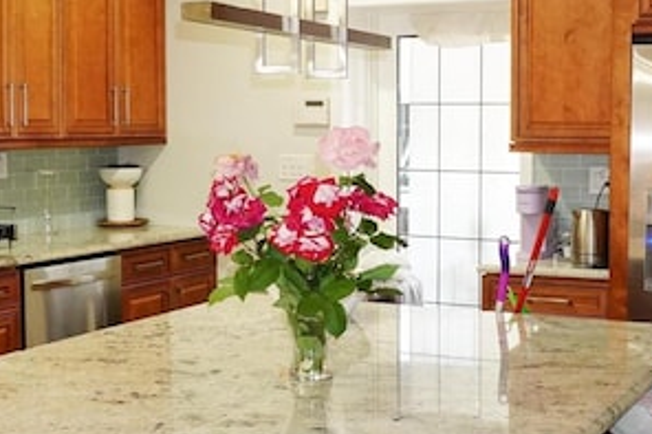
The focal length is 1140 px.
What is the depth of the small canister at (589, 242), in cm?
461.3
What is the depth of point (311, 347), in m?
2.45
